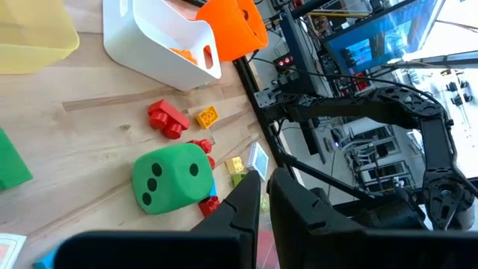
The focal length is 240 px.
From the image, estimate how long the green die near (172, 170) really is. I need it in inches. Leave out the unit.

4.1

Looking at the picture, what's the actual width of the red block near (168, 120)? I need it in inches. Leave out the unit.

1.7

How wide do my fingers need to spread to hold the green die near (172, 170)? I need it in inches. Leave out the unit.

2.9

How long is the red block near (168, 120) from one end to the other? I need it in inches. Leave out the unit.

2.5

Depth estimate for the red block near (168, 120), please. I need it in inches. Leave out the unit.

15.3

